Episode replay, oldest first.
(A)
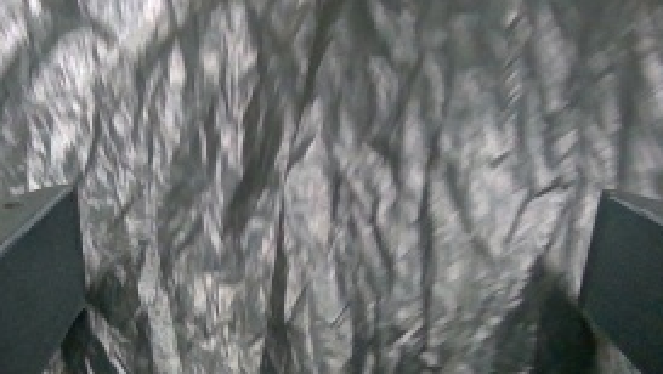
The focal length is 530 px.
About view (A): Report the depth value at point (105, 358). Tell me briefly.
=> Close to 90 millimeters.
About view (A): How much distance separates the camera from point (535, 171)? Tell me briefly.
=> It's 108 millimeters away.
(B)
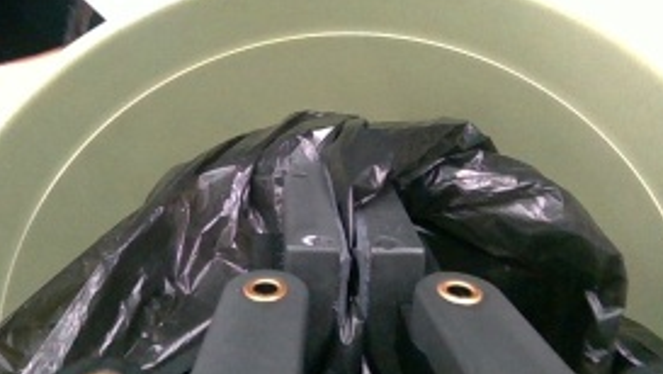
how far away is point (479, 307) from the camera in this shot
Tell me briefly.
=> 69 millimeters or so.
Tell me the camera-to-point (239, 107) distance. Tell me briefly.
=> Depth: 220 millimeters.
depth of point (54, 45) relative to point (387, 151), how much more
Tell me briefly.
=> It's 1041 millimeters deeper.
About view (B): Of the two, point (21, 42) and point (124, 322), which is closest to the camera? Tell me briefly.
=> Point (124, 322) is the nearer one.
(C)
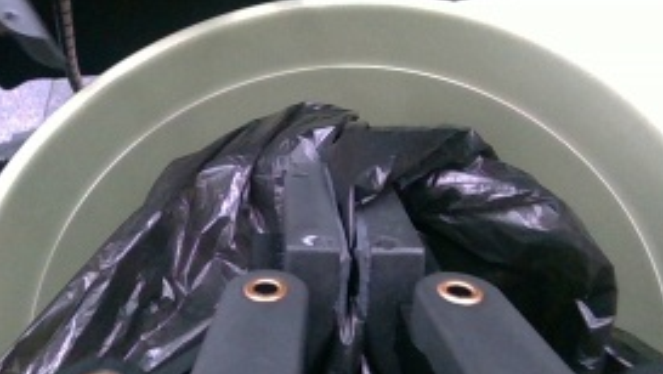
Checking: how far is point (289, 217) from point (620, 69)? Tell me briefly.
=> It's about 444 millimeters.
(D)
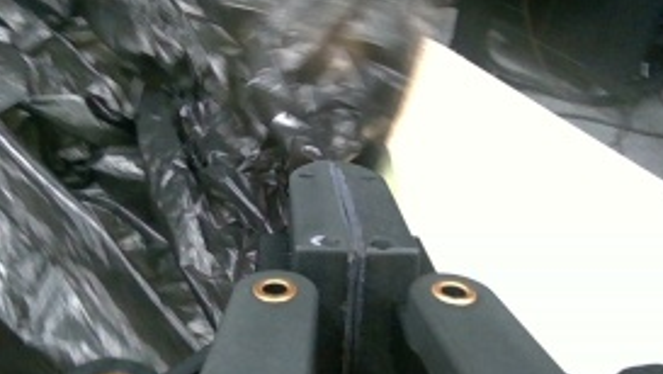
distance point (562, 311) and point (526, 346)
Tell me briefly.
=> 347 millimeters
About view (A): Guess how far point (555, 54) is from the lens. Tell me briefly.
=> Maybe 121 millimeters.
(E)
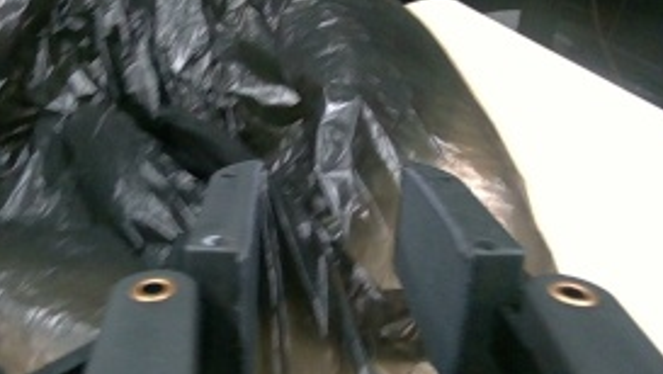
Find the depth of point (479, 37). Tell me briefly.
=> Close to 601 millimeters.
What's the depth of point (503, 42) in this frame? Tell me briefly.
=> It's roughly 593 millimeters from the lens.
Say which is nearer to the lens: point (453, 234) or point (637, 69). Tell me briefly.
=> Point (453, 234) is nearer the lens.
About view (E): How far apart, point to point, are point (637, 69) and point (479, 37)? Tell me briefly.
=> It's about 1223 millimeters.
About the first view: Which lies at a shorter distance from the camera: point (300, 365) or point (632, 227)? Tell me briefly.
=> Point (632, 227) is nearer.
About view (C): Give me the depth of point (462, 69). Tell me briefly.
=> It's roughly 215 millimeters from the lens.
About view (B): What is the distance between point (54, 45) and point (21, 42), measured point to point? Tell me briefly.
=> Approximately 74 millimeters.
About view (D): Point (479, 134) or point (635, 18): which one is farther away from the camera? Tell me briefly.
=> Point (635, 18) is the farther one.
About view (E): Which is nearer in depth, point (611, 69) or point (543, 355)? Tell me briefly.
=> Point (543, 355) is nearer.
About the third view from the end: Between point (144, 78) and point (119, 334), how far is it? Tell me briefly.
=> 140 millimeters or so.
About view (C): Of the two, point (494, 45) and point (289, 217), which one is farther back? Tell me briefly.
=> Point (494, 45) is more distant.
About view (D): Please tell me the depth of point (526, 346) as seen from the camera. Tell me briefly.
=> 65 millimeters or so.
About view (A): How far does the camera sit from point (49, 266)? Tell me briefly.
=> About 75 millimeters.
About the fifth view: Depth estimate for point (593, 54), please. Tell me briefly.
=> It's 1635 millimeters away.
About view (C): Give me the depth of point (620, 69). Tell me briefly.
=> It's roughly 447 millimeters from the lens.
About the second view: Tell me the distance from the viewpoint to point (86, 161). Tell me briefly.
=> 191 millimeters, roughly.
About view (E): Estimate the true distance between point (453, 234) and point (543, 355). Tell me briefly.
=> approx 21 millimeters
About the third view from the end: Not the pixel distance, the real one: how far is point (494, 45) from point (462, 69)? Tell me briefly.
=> Close to 19 millimeters.
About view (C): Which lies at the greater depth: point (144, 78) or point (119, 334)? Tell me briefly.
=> Point (144, 78), by depth.
